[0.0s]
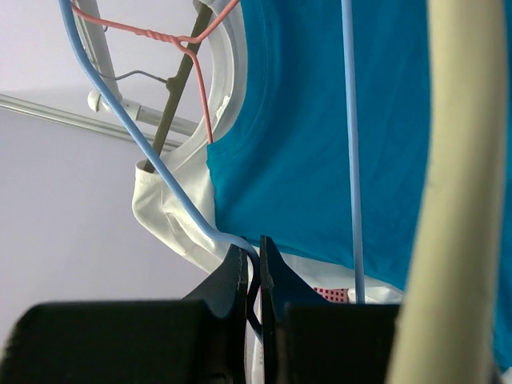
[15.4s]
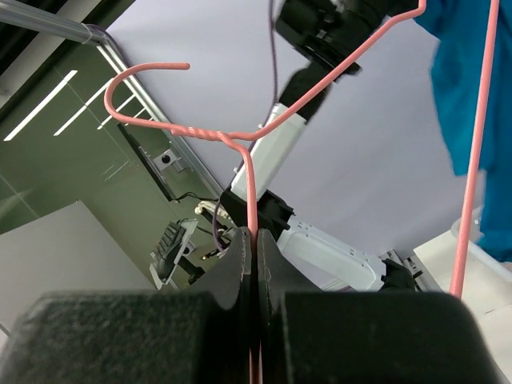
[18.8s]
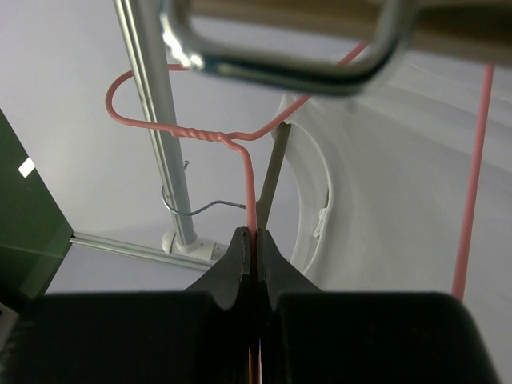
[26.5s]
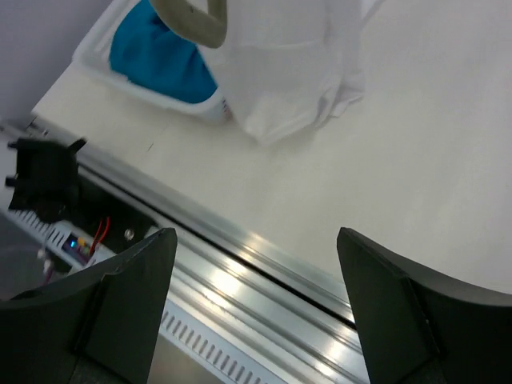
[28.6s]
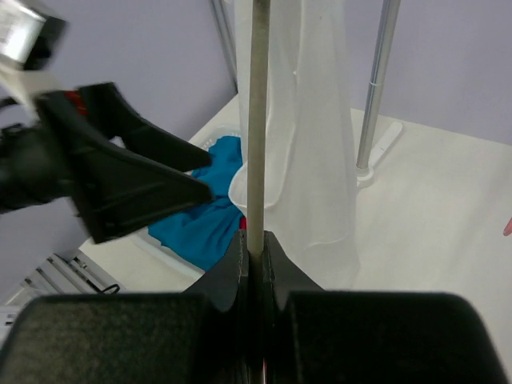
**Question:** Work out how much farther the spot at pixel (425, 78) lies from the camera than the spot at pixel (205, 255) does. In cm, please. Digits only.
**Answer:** 13.3

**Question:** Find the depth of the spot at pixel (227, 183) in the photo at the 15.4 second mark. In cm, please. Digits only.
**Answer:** 86.0

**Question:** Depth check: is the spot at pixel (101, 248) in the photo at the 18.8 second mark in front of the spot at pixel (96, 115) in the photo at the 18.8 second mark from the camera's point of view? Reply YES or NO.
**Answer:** NO.

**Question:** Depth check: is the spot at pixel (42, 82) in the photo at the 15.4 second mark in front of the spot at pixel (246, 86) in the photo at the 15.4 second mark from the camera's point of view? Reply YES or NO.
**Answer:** NO.

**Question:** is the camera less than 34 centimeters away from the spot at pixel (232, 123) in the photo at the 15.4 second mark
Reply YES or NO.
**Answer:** NO.

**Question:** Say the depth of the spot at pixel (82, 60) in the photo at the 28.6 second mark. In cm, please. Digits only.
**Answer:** 63.7

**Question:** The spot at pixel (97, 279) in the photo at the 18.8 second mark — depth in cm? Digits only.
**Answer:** 88.0

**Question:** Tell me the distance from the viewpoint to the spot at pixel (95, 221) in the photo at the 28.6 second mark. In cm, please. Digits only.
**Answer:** 20.3

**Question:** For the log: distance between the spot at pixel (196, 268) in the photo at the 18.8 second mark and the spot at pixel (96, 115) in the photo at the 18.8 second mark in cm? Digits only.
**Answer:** 53.8

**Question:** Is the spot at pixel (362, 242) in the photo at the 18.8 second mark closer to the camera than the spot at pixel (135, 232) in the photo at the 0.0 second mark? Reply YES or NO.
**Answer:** YES.

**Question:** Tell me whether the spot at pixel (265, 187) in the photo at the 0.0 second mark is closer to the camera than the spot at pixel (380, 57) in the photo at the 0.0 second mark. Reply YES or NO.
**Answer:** NO.

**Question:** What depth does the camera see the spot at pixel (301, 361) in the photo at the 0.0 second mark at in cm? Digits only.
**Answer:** 3.0

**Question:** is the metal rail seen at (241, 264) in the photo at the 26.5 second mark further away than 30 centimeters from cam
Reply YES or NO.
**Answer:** YES.

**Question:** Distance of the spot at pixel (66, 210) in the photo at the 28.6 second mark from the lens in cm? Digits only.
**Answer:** 72.7

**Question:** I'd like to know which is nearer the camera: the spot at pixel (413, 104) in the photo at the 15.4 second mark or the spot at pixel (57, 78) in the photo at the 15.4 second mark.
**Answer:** spot at pixel (413, 104) in the photo at the 15.4 second mark

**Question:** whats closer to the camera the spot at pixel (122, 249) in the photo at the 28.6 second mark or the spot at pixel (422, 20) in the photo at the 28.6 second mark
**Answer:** spot at pixel (422, 20) in the photo at the 28.6 second mark

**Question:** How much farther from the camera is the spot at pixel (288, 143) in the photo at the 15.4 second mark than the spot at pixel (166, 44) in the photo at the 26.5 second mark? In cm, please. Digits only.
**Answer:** 8.0

